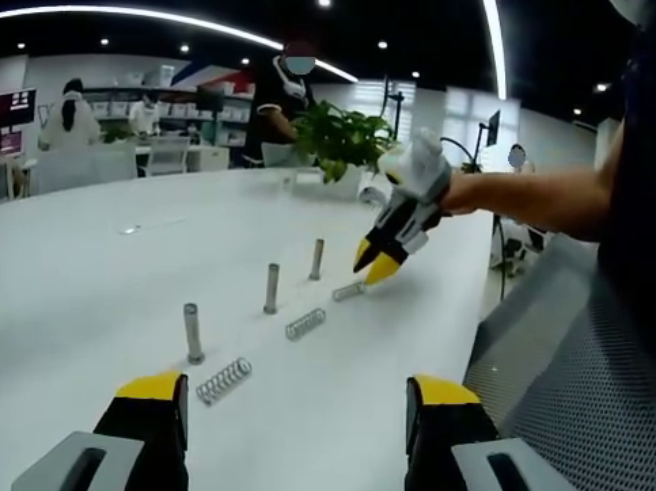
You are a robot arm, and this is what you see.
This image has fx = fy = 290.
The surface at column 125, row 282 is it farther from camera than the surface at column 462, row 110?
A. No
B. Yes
A.
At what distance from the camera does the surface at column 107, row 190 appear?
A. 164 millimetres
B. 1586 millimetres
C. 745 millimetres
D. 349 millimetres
C.
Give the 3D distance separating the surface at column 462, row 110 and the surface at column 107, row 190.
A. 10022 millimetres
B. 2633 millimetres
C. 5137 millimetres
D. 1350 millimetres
C.
